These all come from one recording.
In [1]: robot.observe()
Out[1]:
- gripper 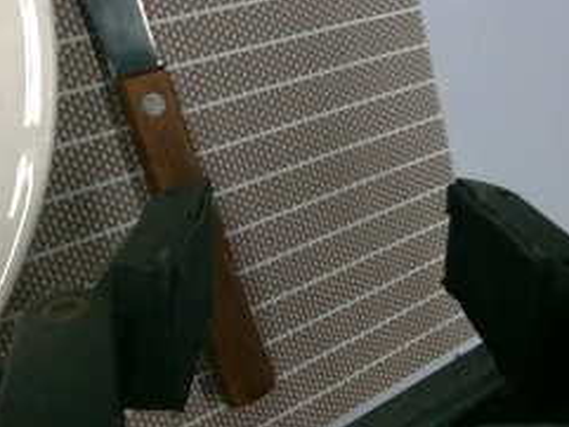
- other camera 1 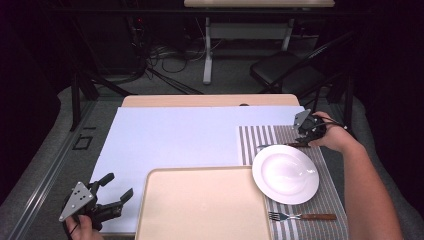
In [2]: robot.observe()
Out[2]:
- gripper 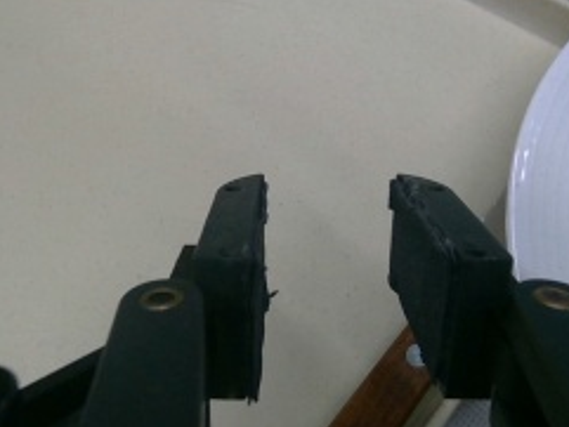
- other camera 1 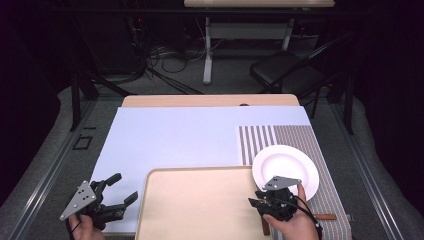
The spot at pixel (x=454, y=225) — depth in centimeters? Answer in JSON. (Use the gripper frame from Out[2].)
{"answer_cm": 8.3}
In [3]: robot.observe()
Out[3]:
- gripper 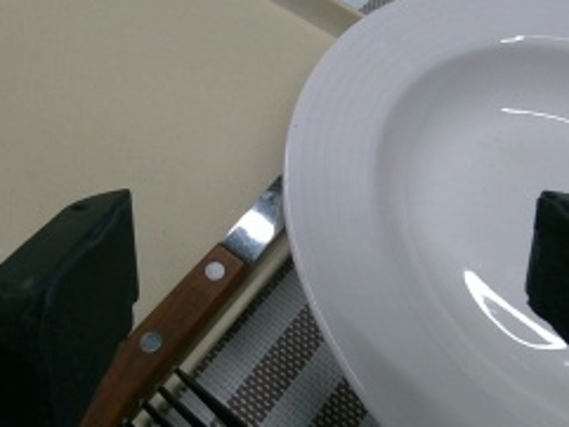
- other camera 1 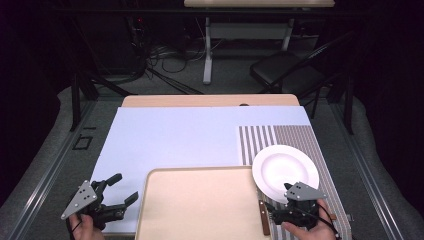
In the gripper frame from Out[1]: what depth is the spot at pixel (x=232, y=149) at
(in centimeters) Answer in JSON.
{"answer_cm": 15.2}
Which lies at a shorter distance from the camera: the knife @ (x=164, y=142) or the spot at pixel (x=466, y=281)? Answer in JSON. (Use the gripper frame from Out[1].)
{"answer": "spot at pixel (x=466, y=281)"}
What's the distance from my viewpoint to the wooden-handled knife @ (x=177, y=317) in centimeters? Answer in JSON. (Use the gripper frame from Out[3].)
{"answer_cm": 14.7}
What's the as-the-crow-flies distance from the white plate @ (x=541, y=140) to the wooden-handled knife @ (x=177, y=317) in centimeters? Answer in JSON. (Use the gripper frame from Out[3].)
{"answer_cm": 15.3}
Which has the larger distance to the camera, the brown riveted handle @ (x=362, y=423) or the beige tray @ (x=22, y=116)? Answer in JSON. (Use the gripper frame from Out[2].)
{"answer": "beige tray"}
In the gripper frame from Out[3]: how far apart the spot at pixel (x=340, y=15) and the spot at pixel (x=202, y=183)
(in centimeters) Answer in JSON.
{"answer_cm": 9.9}
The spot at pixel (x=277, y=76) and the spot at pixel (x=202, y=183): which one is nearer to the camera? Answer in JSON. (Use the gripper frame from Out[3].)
{"answer": "spot at pixel (x=202, y=183)"}
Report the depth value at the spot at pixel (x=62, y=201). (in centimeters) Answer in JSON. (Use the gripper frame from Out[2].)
{"answer_cm": 17.4}
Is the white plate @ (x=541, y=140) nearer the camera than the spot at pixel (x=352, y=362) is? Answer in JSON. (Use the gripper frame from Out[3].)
{"answer": false}
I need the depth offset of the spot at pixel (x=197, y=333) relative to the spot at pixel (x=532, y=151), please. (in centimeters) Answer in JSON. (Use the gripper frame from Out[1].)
{"answer_cm": -11.9}
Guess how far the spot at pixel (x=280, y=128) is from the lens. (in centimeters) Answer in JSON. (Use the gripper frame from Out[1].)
{"answer_cm": 15.7}
